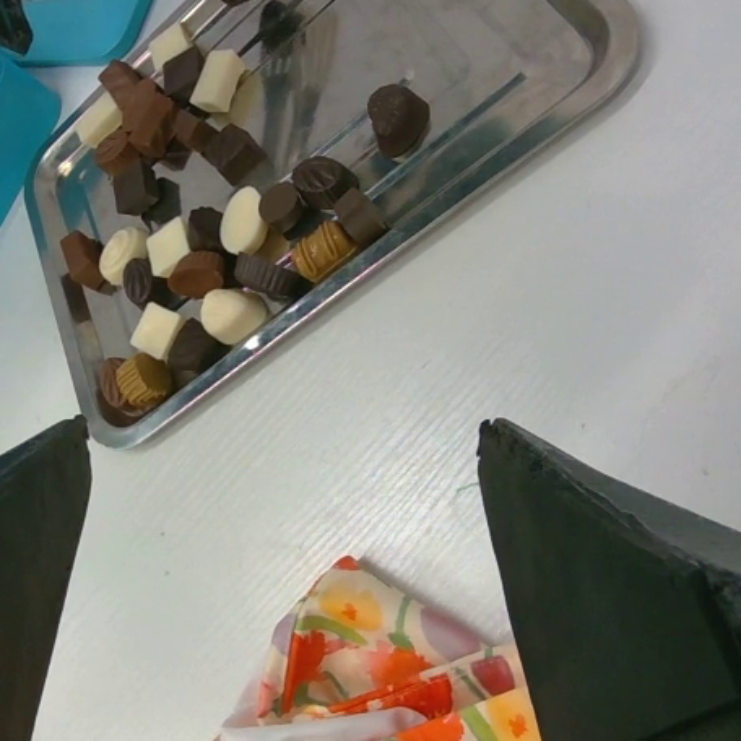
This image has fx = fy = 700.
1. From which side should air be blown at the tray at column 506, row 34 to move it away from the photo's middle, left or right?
left
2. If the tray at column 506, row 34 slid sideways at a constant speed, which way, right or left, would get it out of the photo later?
left
